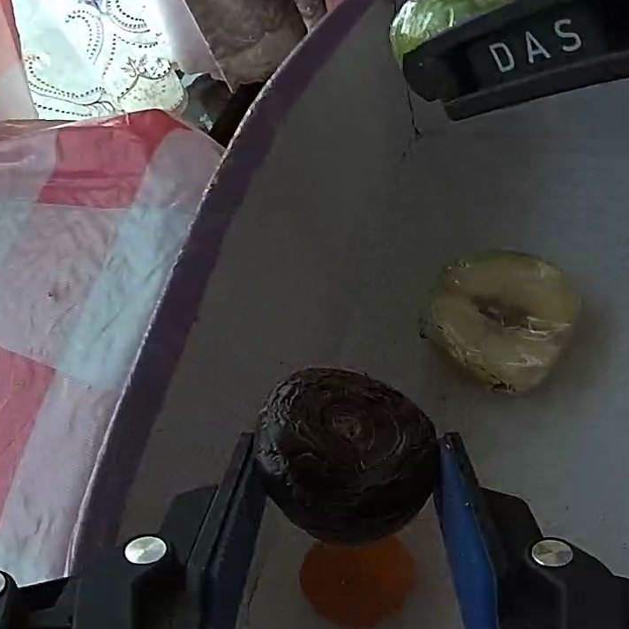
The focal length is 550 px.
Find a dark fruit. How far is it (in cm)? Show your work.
Location: (341, 453)
Edges: (263, 402), (422, 508)
Span in the image = √((422 − 263)² + (508 − 402)²) = 191 px
Physical span ≈ 4.0 cm
Distance = focal length × physical span ÷ span in the image = 550 × 4.0 ÷ 191 = 11.5 cm
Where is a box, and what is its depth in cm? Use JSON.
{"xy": [189, 258], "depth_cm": 14.9}
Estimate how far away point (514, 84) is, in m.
0.095
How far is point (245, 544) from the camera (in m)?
0.091
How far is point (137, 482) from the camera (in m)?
0.130
